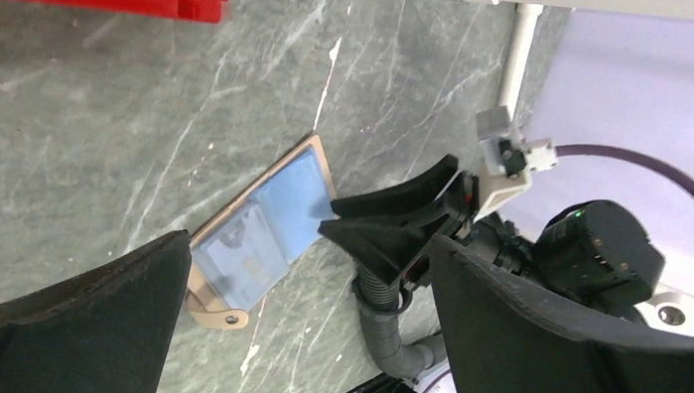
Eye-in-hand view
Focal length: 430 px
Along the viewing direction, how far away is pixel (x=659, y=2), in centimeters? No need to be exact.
36 cm, roughly.
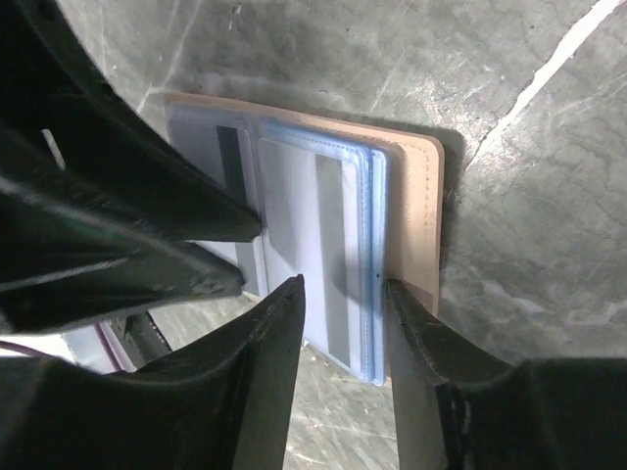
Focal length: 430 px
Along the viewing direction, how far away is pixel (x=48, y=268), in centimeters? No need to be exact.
15 cm, roughly.
